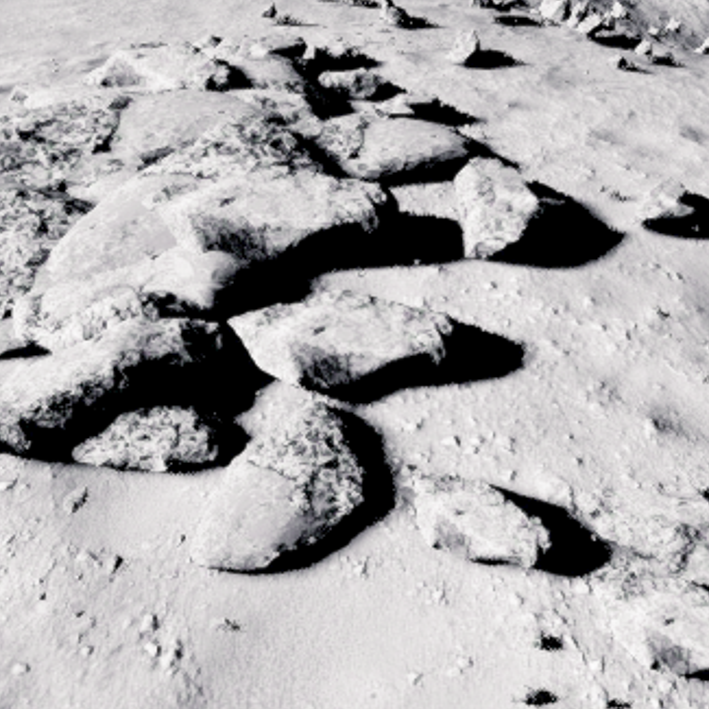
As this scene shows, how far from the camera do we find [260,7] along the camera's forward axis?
41.8 feet

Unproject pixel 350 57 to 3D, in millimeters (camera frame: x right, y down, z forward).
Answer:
(-3, -4127, 10133)

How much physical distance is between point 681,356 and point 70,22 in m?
10.9

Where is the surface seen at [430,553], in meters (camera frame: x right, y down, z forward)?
(0.37, 0.94, 3.20)

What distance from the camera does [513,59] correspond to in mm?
10151

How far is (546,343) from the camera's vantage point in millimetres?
4355

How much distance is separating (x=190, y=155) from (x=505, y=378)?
3457 millimetres

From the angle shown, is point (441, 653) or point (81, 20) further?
point (81, 20)

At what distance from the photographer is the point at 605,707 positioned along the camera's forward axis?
2498 mm

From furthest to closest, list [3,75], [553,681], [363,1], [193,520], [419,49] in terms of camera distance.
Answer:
[363,1] → [419,49] → [3,75] → [193,520] → [553,681]

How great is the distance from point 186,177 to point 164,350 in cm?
216

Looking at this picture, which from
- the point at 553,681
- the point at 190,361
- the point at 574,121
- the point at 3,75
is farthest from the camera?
the point at 3,75

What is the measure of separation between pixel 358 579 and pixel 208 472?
108cm

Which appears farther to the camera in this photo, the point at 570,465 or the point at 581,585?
the point at 570,465

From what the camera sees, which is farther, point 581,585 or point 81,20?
point 81,20

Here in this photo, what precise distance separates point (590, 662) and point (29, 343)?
383cm

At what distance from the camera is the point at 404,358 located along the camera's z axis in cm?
400

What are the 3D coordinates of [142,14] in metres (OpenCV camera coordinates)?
(-3.35, -5.48, 12.17)

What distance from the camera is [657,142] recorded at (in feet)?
24.2

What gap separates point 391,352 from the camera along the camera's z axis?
399 cm

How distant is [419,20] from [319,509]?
11.1 metres

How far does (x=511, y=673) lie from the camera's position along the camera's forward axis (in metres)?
2.71

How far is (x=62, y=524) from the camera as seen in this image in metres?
3.59
